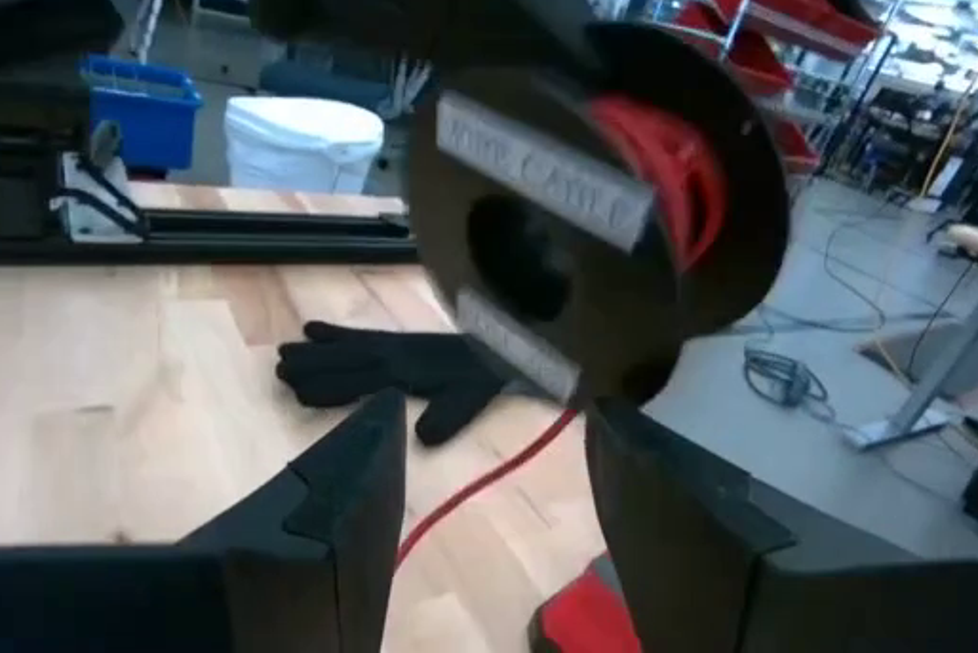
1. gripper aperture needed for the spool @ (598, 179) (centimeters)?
The width of the spool @ (598, 179) is 7.0 centimeters.
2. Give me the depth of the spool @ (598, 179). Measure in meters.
Along the camera's viewing axis, the spool @ (598, 179) is 0.093 meters out.
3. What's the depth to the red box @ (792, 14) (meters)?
Measured from the camera, the red box @ (792, 14) is 2.590 meters away.
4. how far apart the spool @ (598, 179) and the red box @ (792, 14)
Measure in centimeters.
As the crow flies, the spool @ (598, 179) to the red box @ (792, 14) is 315.0 centimeters.
